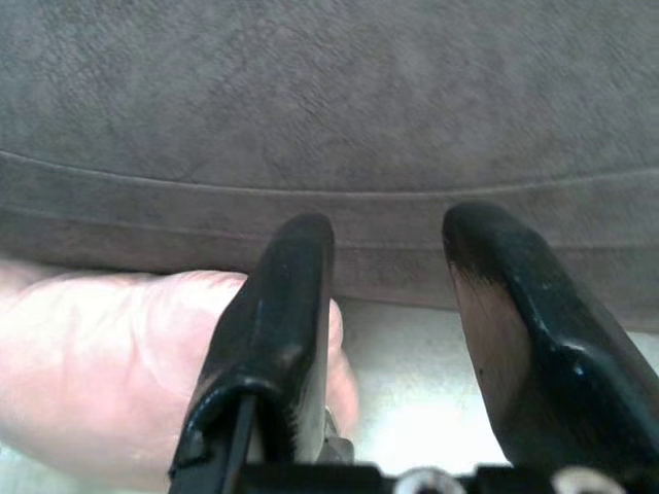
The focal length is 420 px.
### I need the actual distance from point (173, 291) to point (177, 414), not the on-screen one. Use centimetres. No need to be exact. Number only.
9

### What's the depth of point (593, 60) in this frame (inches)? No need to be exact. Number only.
7

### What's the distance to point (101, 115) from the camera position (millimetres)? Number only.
205

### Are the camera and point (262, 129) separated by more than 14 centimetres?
yes

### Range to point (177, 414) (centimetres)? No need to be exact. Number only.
29

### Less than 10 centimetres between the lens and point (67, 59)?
no

